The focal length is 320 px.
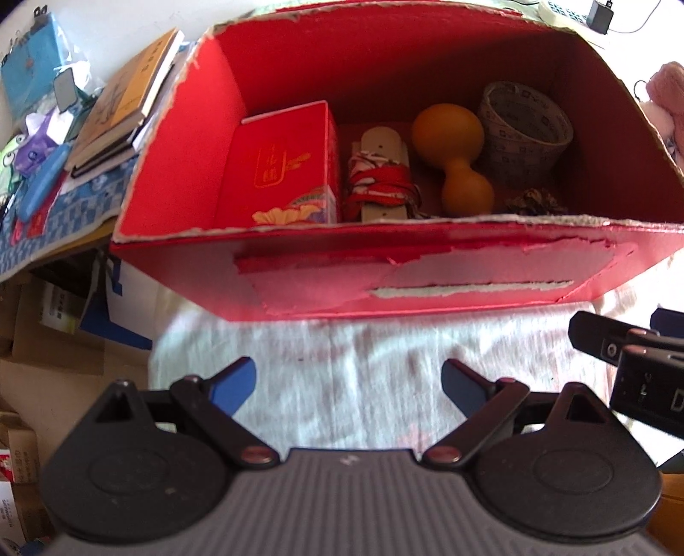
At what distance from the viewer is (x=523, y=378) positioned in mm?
196

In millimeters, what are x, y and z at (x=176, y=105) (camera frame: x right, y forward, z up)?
(-100, 140, 102)

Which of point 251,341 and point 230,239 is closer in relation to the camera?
point 230,239

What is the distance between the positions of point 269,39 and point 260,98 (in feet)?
0.215

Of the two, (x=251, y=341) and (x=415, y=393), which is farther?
(x=251, y=341)

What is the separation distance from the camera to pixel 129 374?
986 millimetres

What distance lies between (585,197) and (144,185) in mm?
301

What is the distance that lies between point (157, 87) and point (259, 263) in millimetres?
420

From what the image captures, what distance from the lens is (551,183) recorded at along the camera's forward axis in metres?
0.235

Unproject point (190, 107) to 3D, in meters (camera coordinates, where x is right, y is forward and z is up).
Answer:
(-0.100, 0.155, 0.108)

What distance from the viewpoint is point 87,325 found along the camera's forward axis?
647mm

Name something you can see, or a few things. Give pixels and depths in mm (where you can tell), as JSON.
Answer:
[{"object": "strapped sandal", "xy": [382, 180], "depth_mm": 213}, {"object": "red carton", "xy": [278, 167], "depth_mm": 204}, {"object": "orange gourd", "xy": [452, 149], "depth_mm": 215}, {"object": "red cardboard box", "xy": [427, 282], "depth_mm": 144}, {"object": "grey patterned cup", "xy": [521, 128]}, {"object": "pine cone", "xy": [534, 200], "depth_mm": 193}]

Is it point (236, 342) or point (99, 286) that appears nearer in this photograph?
point (236, 342)

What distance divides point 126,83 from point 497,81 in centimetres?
50.8

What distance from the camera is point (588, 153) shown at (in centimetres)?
18.9

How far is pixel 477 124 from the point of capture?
210mm

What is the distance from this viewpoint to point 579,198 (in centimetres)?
21.0

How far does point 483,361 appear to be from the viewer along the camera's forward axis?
0.203 m
